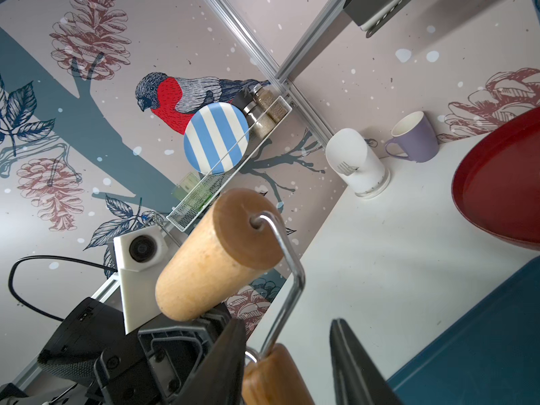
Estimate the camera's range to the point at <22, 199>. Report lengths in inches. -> 22.1 in
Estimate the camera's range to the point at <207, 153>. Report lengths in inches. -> 25.9 in
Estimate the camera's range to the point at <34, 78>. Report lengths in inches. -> 22.4 in
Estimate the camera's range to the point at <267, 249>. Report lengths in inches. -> 4.1 in
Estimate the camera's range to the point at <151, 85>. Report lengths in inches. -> 25.5 in
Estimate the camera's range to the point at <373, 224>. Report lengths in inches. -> 22.1 in
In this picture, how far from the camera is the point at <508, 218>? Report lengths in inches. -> 13.0 in
